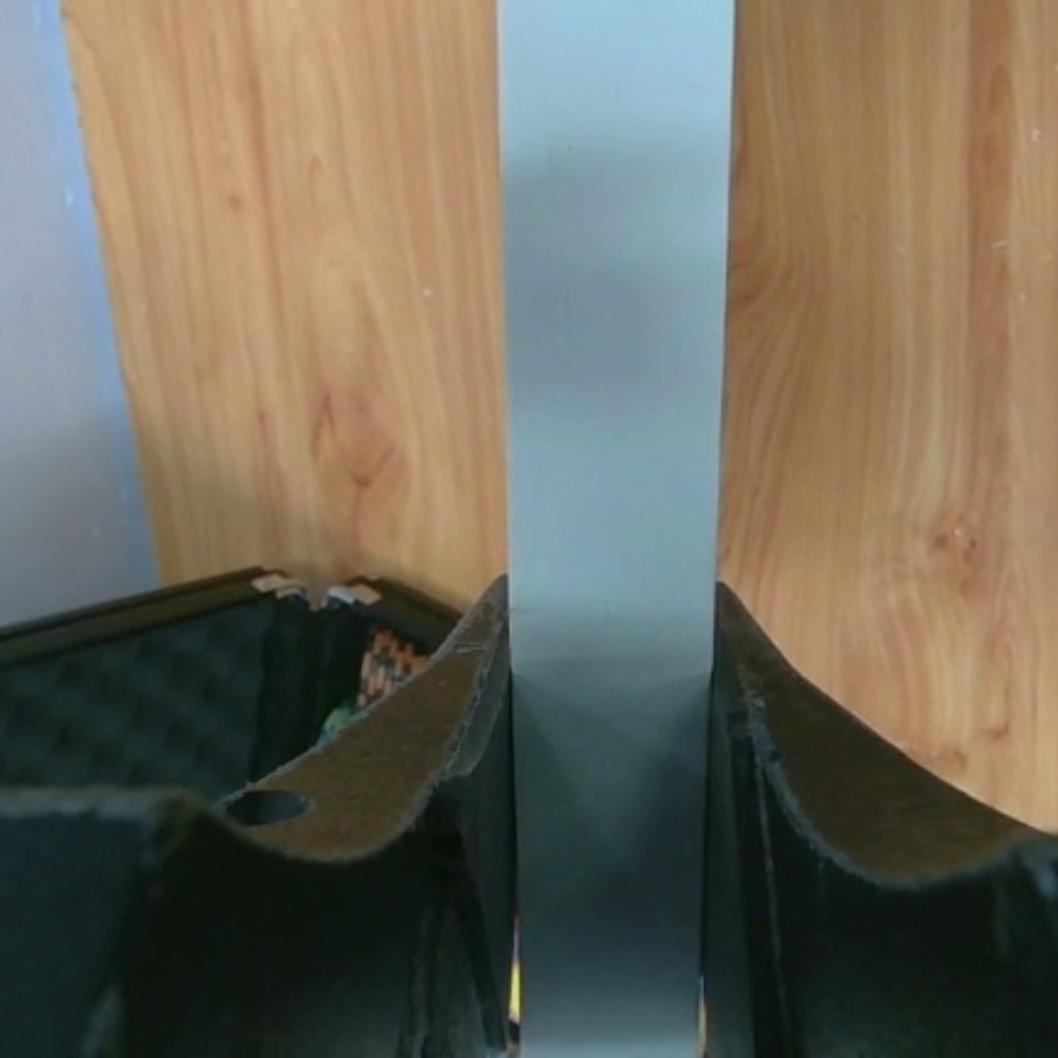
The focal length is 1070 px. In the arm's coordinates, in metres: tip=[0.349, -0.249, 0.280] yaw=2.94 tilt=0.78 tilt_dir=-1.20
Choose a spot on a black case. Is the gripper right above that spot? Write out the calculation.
Black case: pixel (175, 687)
Where the gripper would land: (970, 362)
Error right in the picture ~ -0.308 m
Error up in the picture ~ -0.157 m
Picture right, in the arm's axes = (cos(yaw), sin(yaw)) = (cos(2.94), sin(2.94)) = (-0.980, 0.200)
Picture up, in the arm's axes = (-sin(yaw), cos(yaw)) = (-0.200, -0.980)
Move = error right * picture right + error up * picture up = -0.308 * (-0.980, 0.200) + (-0.157) * (-0.200, -0.980) = (0.333, 0.092) m
Target = tip + move = (0.349, -0.249) + (0.333, 0.092) = (0.682, -0.157) m
Distance to move = sqrt(0.333**2 + 0.092**2) = 0.345 m
Lined up (within 0.02 m)? 0.345 >= 0.02, so no
